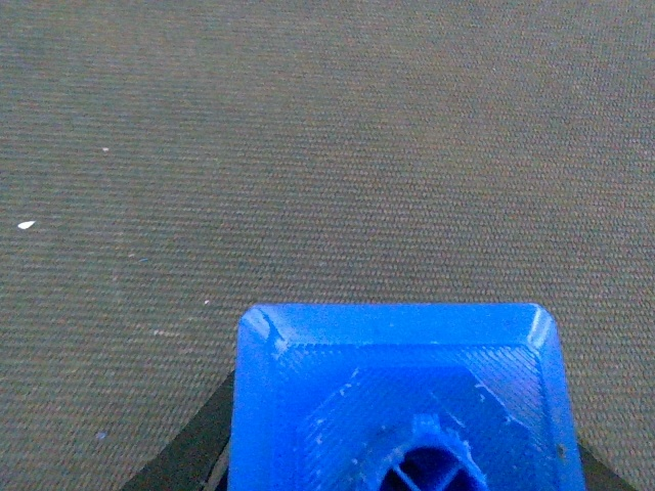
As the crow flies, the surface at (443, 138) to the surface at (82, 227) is 13 cm.
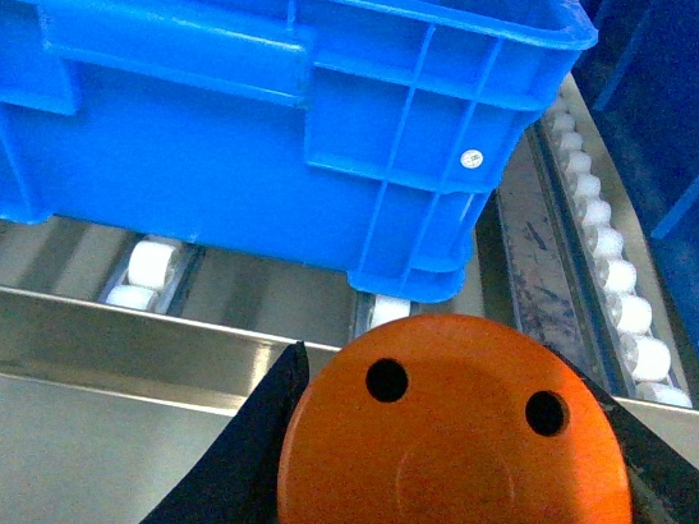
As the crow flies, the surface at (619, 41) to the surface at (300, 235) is 43 cm.
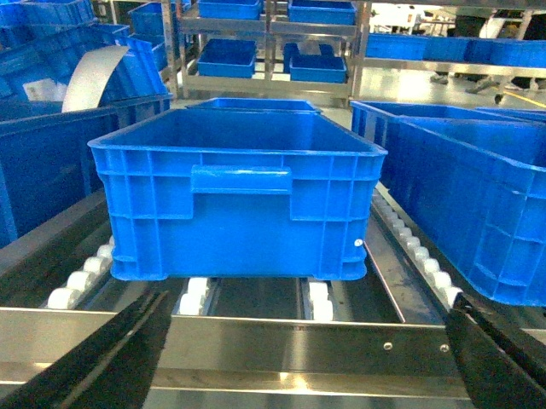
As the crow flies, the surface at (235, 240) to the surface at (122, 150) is 15 cm.
